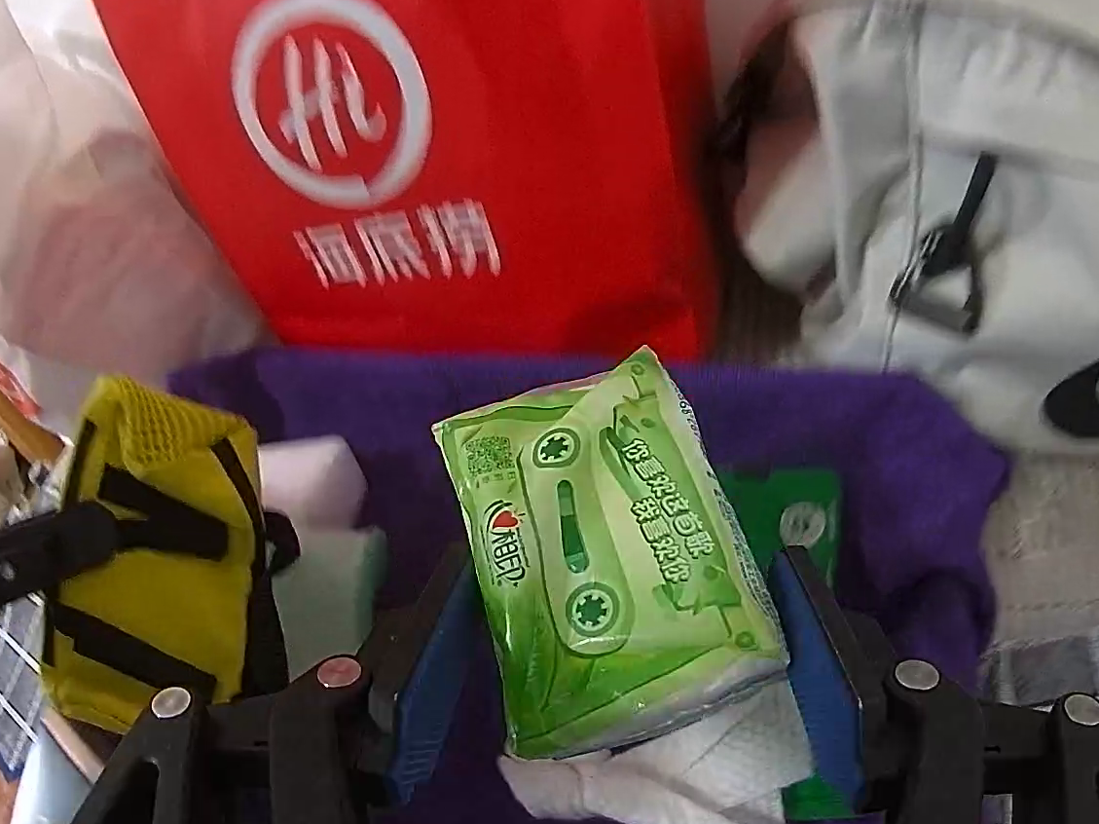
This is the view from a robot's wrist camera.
**After a horizontal flip (left swapped with right), which half of the image would the part of the white Nike bag near (1041, 212) be in, right or left?**
Left.

**With columns numbered from the left edge, is the column shift that would bring the white Nike bag near (1041, 212) to the centre positive or negative?**
Negative.

